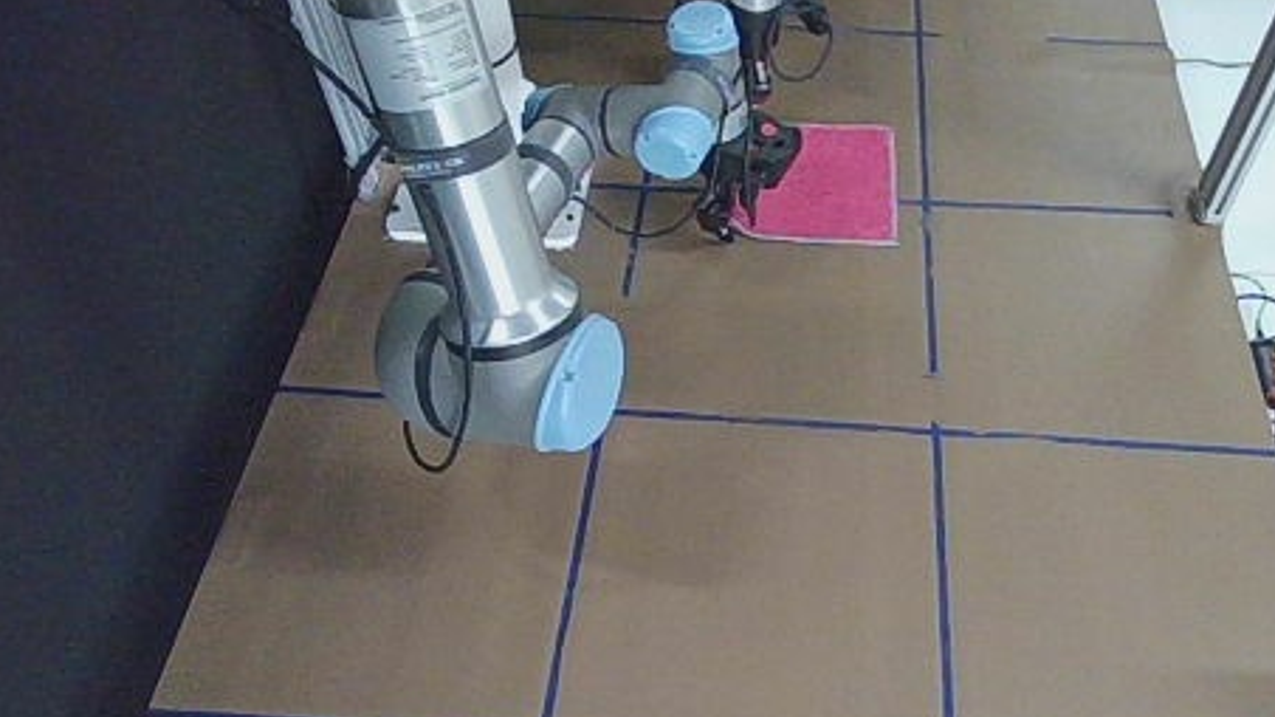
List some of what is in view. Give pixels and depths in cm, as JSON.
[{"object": "black curtain", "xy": [97, 182], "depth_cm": 101.7}]
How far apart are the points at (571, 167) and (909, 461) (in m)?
0.50
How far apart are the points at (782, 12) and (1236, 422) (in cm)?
77.4
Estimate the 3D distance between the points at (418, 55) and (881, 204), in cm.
88.0
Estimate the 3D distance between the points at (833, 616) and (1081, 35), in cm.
114.2
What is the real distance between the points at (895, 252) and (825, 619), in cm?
55.6
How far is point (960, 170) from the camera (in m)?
1.50
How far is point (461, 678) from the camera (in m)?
1.06
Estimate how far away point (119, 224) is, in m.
1.06
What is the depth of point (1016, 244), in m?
1.42
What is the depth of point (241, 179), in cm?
131.8
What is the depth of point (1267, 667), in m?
1.06
